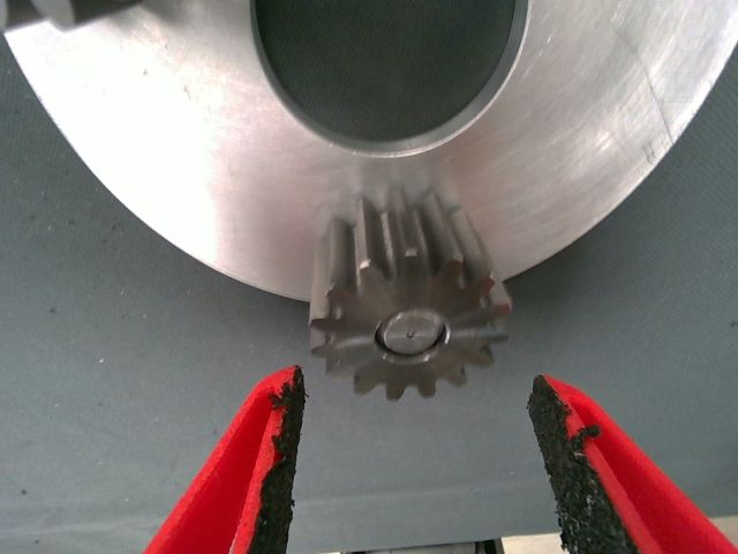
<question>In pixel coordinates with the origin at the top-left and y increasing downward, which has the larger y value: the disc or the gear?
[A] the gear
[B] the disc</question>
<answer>[A] the gear</answer>
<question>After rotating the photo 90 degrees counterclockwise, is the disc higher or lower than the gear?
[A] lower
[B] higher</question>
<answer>[A] lower</answer>
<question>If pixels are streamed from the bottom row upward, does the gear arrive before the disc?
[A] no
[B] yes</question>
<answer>[B] yes</answer>
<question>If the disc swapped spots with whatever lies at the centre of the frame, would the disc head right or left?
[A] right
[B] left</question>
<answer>[A] right</answer>
